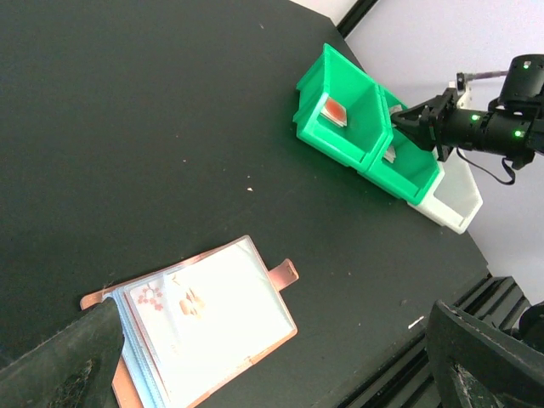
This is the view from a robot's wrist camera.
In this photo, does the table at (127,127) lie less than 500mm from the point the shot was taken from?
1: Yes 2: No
1: Yes
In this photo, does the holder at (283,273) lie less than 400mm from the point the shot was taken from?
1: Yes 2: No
1: Yes
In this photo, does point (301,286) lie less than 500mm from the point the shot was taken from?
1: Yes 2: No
1: Yes
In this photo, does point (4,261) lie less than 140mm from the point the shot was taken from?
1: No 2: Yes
1: No
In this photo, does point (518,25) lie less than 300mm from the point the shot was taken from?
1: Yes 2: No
2: No
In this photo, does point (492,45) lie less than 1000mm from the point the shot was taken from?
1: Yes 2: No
1: Yes
